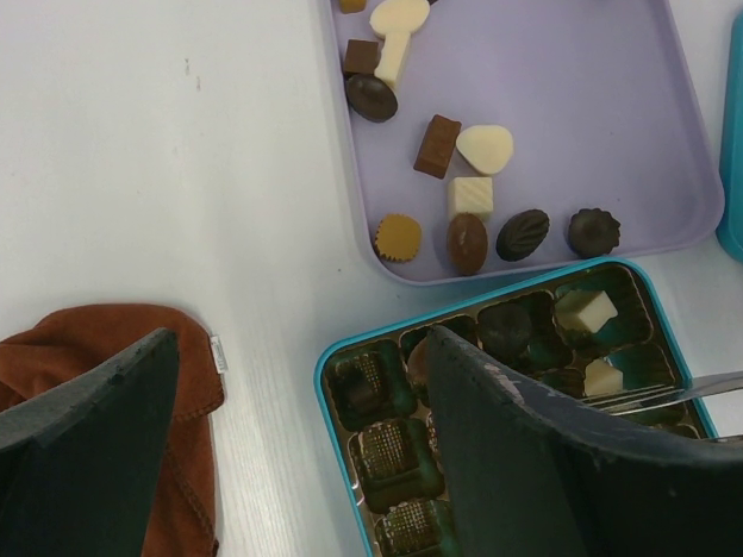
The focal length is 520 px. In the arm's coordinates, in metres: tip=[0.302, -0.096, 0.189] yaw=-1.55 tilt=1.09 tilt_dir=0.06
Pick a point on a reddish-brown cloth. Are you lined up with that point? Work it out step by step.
Reddish-brown cloth: at (41, 357)
Spot straight below the gripper: (322, 355)
Gap right in the picture ≈ -0.168 m
Gap up in the picture ≈ 0.001 m
Picture right, in the arm's axes = (cos(yaw), sin(yaw)) = (cos(-1.55), sin(-1.55)) = (0.021, -1.000)
Picture up, in the arm's axes = (-sin(yaw), cos(yaw)) = (1.000, 0.021)
Move = gap right × picture right + gap up × picture up = -0.168 × (0.021, -1.000) + 0.001 × (1.000, 0.021) = (-0.003, 0.168) m
Goal = tip + move = (0.302, -0.096) + (-0.003, 0.168) = (0.299, 0.072) m
Distance to move = √((-0.003)² + 0.168²) = 0.168 m
Lined up (within 0.02 m)? 0.168 ≥ 0.02, so no
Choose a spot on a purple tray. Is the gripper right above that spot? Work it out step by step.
Purple tray: at (545, 60)
Spot straight below the gripper: (322, 355)
Gap right in the picture ≈ 0.150 m
Gap up in the picture ≈ 0.194 m
Picture right, in the arm's axes = (cos(yaw), sin(yaw)) = (cos(-1.55), sin(-1.55)) = (0.021, -1.000)
Picture up, in the arm's axes = (-sin(yaw), cos(yaw)) = (1.000, 0.021)
Move = gap right × picture right + gap up × picture up = 0.150 × (0.021, -1.000) + 0.194 × (1.000, 0.021) = (0.197, -0.146) m
Goal = tip + move = (0.302, -0.096) + (0.197, -0.146) = (0.499, -0.242) m
Distance to move = √(0.197² + (-0.146)²) = 0.245 m
Lined up (within 0.02 m)? 0.245 ≥ 0.02, so no
